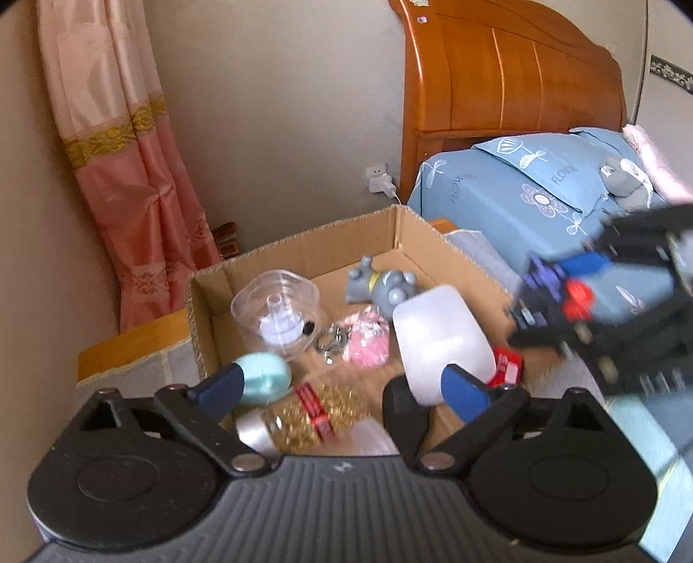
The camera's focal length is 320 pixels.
1. I want to know how far the spot at (x=281, y=327) is from the camera.
26.8 cm.
2. Estimate depth: the spot at (x=365, y=14).
Looks like 70.1 cm.
3. depth from camera for the spot at (x=593, y=169)
The camera is 75.5 cm from the spot at (x=593, y=169).
4. How far does the spot at (x=158, y=230) lie from the point of view of this shot?
Its depth is about 57.4 cm.
5. How much is the distance from the spot at (x=158, y=230) to the spot at (x=282, y=96)?
I get 53.3 cm.
6. Under 36 cm from the camera, the spot at (x=282, y=96)?
no
7. distance from the spot at (x=566, y=110) to the spot at (x=593, y=169)?
Roughly 52.0 cm.
8. Which one is more in the foreground, the spot at (x=566, y=110) or the spot at (x=377, y=251)?
Looks like the spot at (x=377, y=251).
